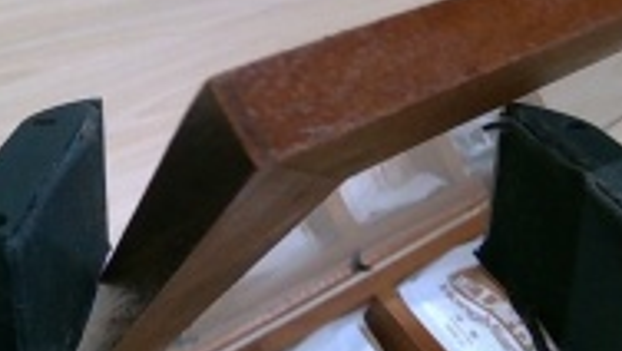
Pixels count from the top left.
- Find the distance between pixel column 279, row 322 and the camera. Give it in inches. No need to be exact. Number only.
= 10
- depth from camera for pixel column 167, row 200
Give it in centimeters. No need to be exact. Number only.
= 7
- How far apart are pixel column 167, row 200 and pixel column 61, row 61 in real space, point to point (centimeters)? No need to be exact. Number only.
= 35
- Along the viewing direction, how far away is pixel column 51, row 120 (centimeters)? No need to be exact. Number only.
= 9
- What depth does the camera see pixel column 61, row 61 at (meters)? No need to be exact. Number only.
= 0.39
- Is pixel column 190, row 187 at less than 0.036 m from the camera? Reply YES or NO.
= NO
